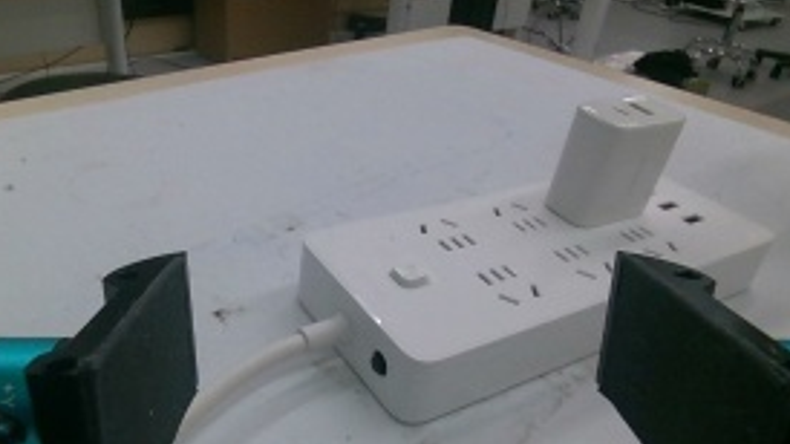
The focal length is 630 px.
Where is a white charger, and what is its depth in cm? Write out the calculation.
Position in the image: (624, 131)
Edge pixels: (591, 225), (637, 97)
Apparent span = √((637 − 591)² + (225 − 97)²) = 136 px
Real span ≈ 5.9 cm
Distance from the camera = focal length × real span ÷ apparent span = 630 × 5.9 ÷ 136 = 27.3 cm
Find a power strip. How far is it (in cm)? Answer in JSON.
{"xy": [462, 283], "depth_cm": 23.3}
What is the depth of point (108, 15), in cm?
182.7
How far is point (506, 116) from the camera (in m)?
0.498
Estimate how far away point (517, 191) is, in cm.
30.5
